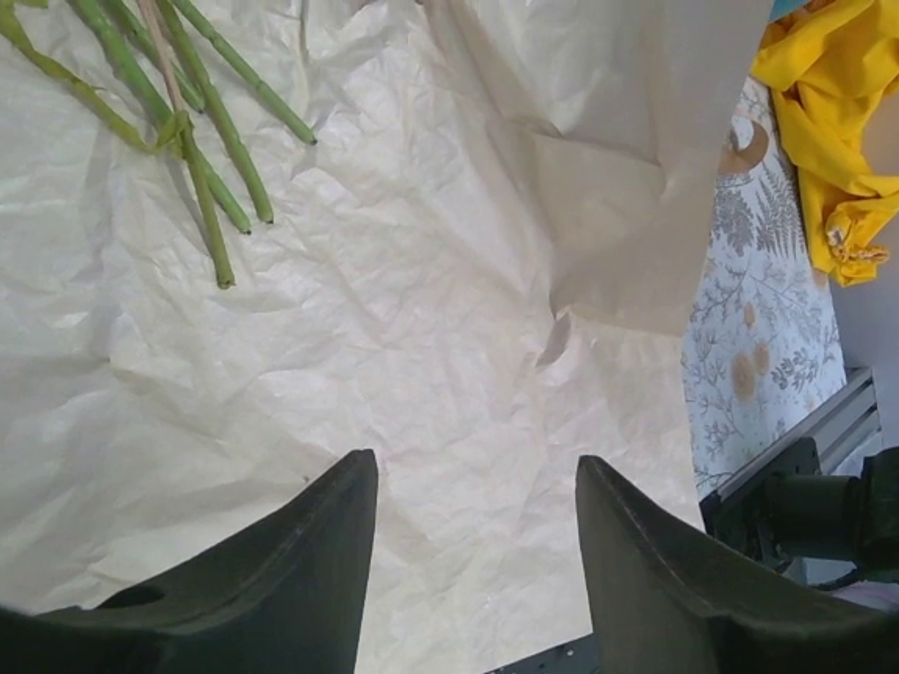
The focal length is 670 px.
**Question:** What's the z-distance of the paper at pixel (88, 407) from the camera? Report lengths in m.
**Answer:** About 0.199 m.

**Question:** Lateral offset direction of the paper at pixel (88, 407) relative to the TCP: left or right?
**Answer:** It's left for the paper at pixel (88, 407).

